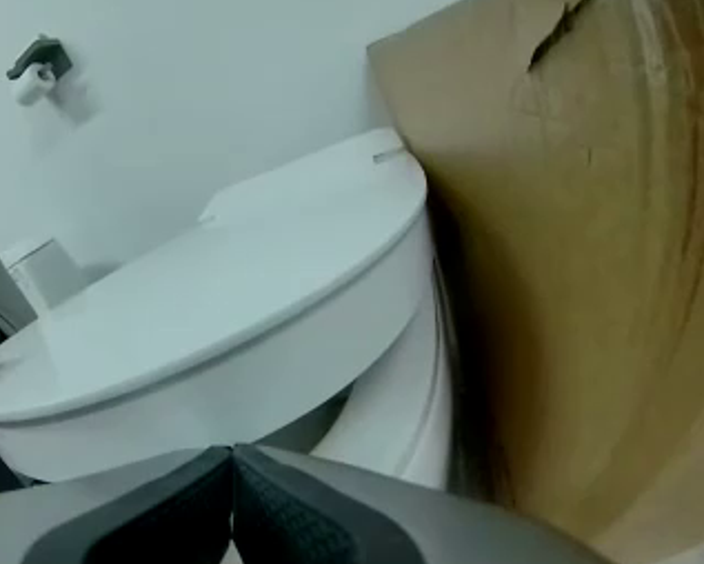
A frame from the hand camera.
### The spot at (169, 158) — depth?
0.809 m

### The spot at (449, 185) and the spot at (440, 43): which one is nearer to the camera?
the spot at (440, 43)

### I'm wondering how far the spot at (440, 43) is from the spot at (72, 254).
1.347 m

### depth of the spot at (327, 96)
0.759 m

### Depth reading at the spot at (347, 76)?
0.736 m

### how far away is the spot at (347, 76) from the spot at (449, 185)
0.554 m

